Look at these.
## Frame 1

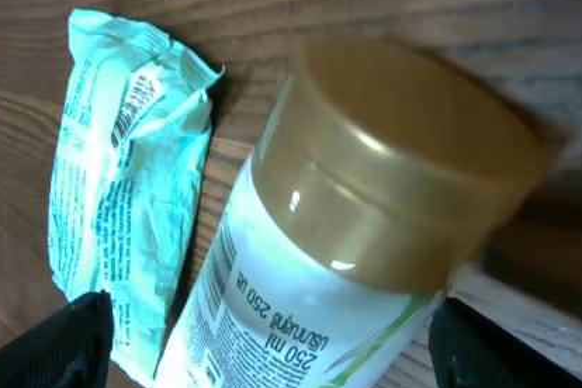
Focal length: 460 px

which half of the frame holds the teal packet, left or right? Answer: left
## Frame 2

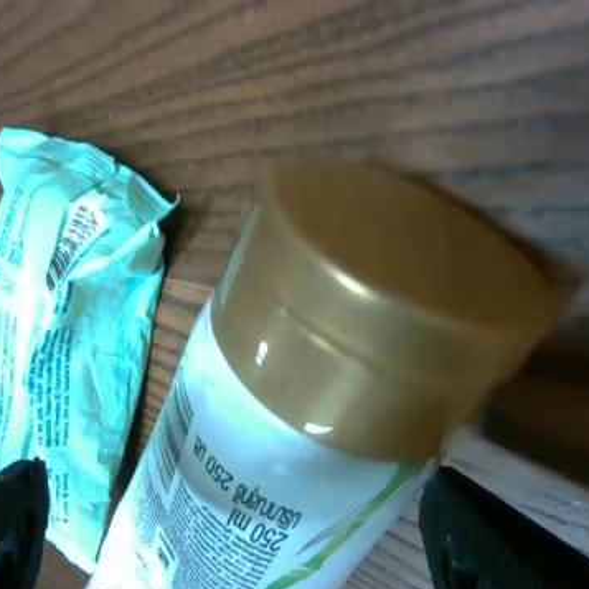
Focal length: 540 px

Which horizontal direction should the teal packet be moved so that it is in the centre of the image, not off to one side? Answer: right
